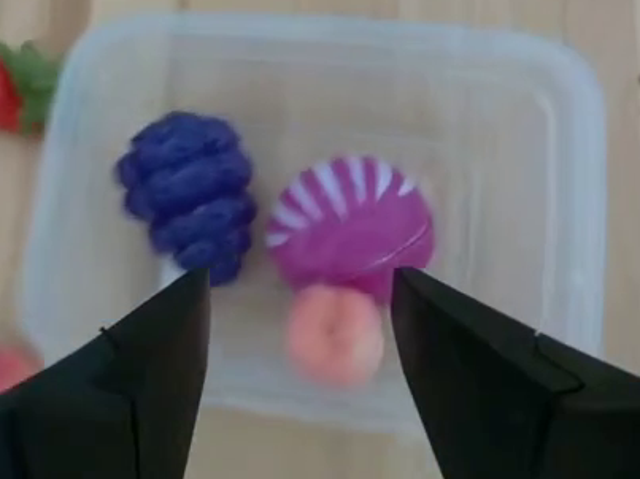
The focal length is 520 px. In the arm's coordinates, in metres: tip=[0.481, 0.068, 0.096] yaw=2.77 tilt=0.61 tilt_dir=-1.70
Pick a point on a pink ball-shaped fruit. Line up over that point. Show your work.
Pink ball-shaped fruit: at (334, 330)
Spot straight below the gripper: (310, 298)
Error right in the picture ≈ 0.007 m
Error up in the picture ≈ -0.010 m
Picture right, in the arm's axes = (cos(yaw), sin(yaw)) = (cos(2.77), sin(2.77)) = (-0.932, 0.363)
Picture up, in the arm's axes = (-sin(yaw), cos(yaw)) = (-0.363, -0.932)
Move = error right × picture right + error up × picture up = 0.007 × (-0.932, 0.363) + (-0.010) × (-0.363, -0.932) = (-0.003, 0.012) m
New position = tip + move = (0.481, 0.068) + (-0.003, 0.012) = (0.478, 0.080) m
Distance to move = √((-0.003)² + 0.012²) = 0.012 m
Lined up before moving (within 0.02 m)? 0.012 < 0.02, so yes
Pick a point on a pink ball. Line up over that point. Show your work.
Pink ball: at (351, 229)
Spot straight below the gripper: (310, 298)
Error right in the picture ≈ 0.013 m
Error up in the picture ≈ 0.020 m
Picture right, in the arm's axes = (cos(yaw), sin(yaw)) = (cos(2.77), sin(2.77)) = (-0.932, 0.363)
Picture up, in the arm's axes = (-sin(yaw), cos(yaw)) = (-0.363, -0.932)
Move = error right × picture right + error up × picture up = 0.013 × (-0.932, 0.363) + 0.020 × (-0.363, -0.932) = (-0.019, -0.014) m
New position = tip + move = (0.481, 0.068) + (-0.019, -0.014) = (0.462, 0.054) m
Distance to move = √((-0.019)² + (-0.014)²) = 0.024 m
Lined up before moving (within 0.02 m)? 0.024 ≥ 0.02, so no
